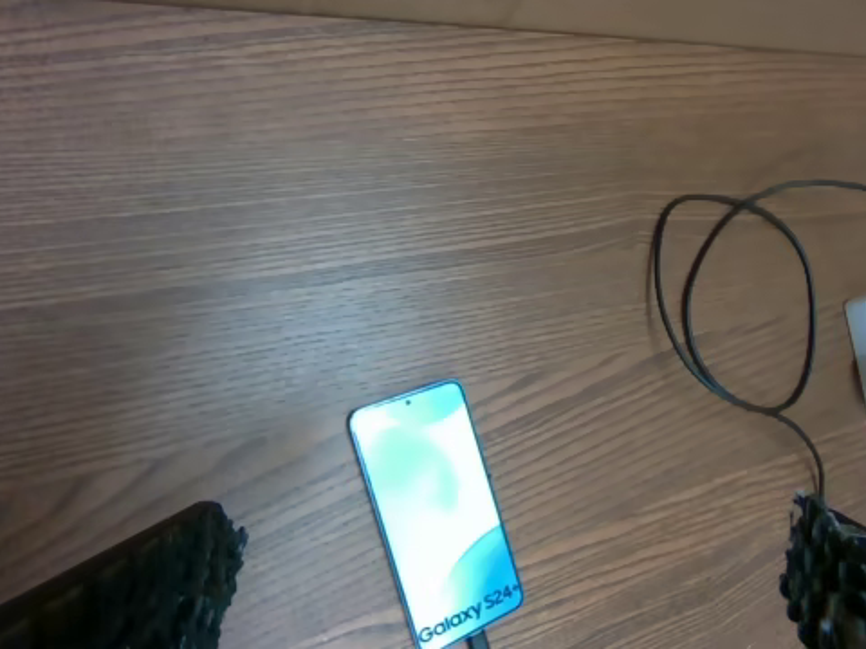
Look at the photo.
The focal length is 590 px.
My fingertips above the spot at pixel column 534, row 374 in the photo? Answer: Nope.
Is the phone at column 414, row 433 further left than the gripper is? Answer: yep
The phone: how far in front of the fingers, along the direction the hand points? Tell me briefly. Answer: Approximately 229 millimetres.
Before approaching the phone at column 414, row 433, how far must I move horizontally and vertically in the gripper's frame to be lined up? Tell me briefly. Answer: You'd move 64 millimetres left and 150 millimetres down.
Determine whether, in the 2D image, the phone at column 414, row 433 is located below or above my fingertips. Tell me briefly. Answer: The phone at column 414, row 433 appears above the fingertips in the 2D image.
